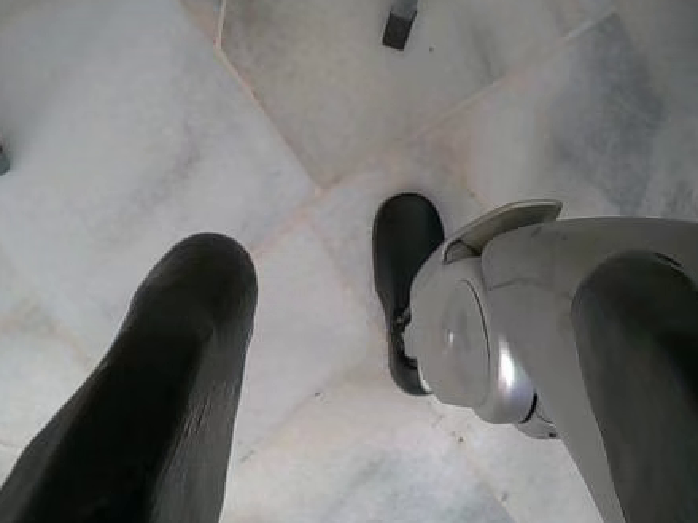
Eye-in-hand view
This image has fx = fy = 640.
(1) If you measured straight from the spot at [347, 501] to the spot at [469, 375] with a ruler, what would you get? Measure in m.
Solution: Roughly 0.381 metres.
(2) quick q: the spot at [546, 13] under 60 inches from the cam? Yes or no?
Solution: Yes.
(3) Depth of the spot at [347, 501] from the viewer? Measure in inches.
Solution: Roughly 24.2 inches.
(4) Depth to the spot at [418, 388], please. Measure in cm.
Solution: Roughly 58.9 centimetres.
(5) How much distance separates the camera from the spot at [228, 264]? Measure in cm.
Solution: Roughly 9.3 centimetres.
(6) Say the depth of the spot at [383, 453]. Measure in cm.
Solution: Roughly 60.9 centimetres.
